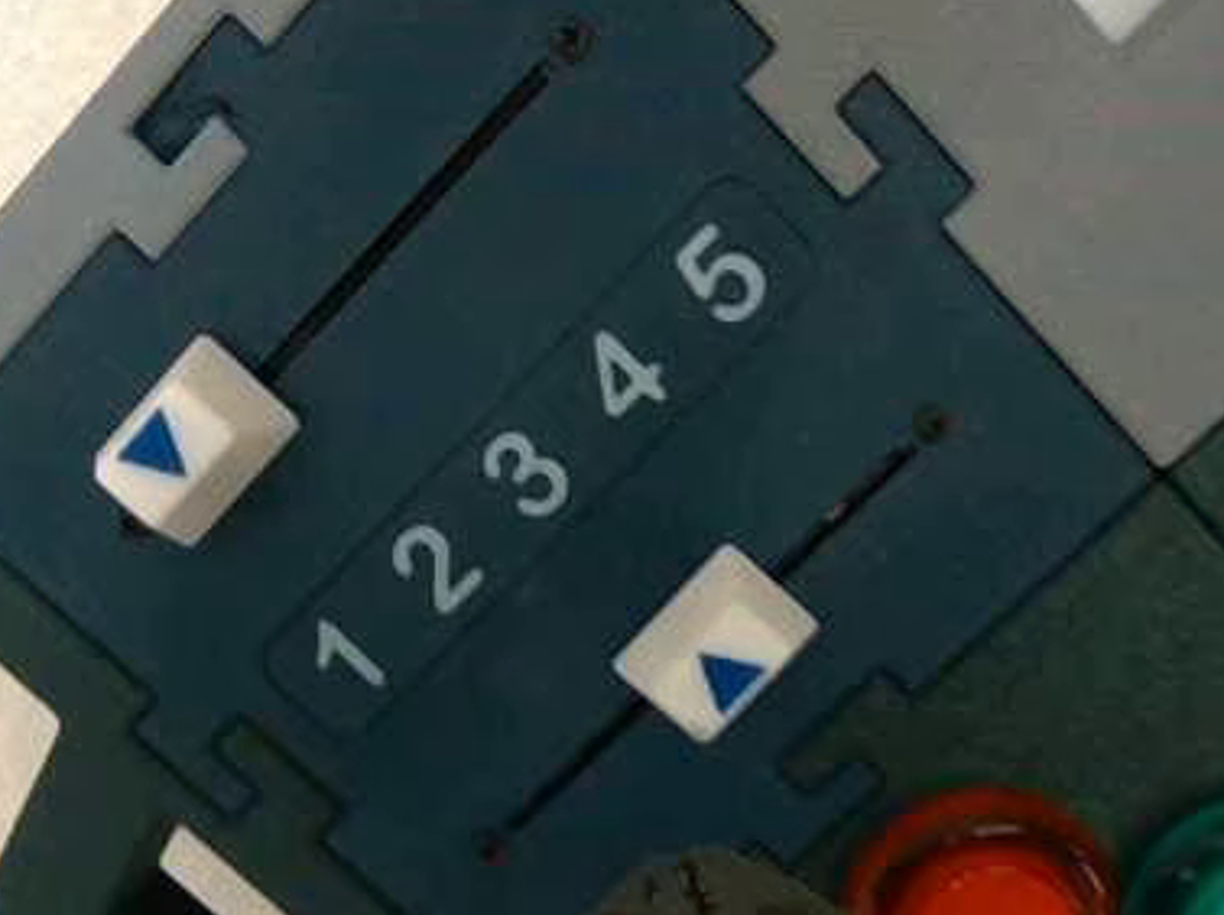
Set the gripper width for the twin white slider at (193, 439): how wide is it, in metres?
About 0.019 metres across.

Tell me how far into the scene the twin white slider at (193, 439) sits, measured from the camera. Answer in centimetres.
Its depth is about 14.1 centimetres.

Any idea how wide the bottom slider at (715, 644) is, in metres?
The bottom slider at (715, 644): about 0.019 metres.

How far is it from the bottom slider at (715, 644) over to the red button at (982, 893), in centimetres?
My estimate is 4.5 centimetres.

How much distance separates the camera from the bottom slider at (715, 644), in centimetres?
Roughly 14.6 centimetres.

